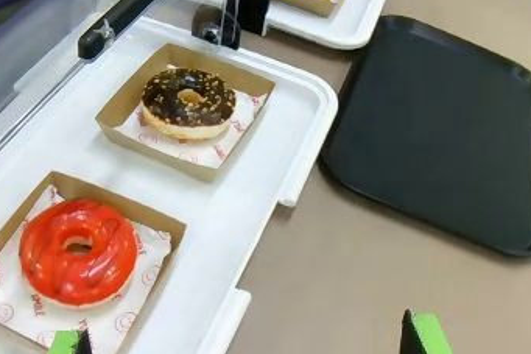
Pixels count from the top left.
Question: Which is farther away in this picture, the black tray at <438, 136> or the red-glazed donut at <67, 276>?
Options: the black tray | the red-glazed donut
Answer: the black tray

